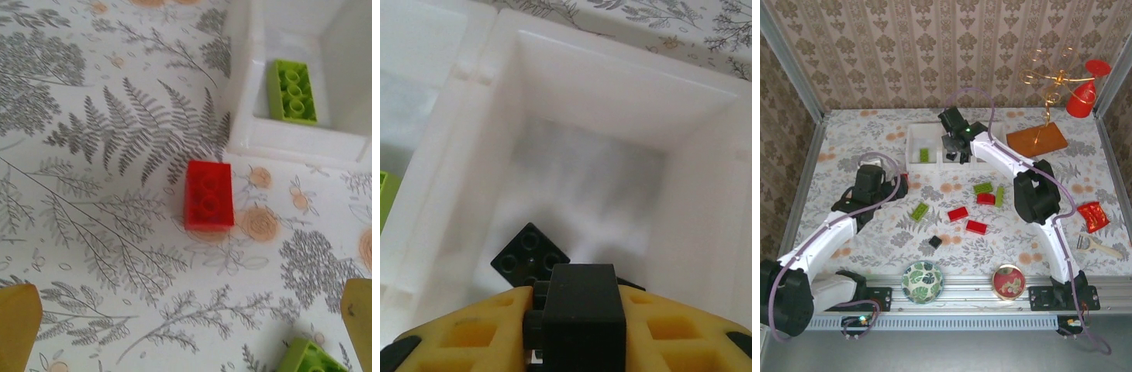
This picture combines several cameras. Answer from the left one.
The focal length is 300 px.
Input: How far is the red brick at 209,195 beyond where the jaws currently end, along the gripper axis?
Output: Around 12.1 cm.
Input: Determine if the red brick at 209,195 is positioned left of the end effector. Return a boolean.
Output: False
